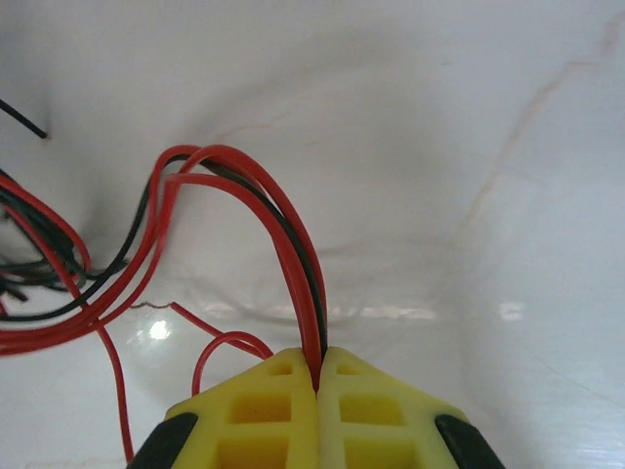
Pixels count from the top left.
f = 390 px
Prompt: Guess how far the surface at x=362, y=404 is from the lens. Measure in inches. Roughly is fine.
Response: 3

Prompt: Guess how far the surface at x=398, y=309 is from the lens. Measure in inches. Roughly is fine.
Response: 6

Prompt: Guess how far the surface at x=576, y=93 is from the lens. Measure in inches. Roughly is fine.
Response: 5

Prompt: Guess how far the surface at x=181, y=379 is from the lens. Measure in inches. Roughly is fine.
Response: 8

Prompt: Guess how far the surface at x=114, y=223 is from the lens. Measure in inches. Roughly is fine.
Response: 7

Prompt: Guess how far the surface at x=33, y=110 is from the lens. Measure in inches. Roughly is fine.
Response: 7

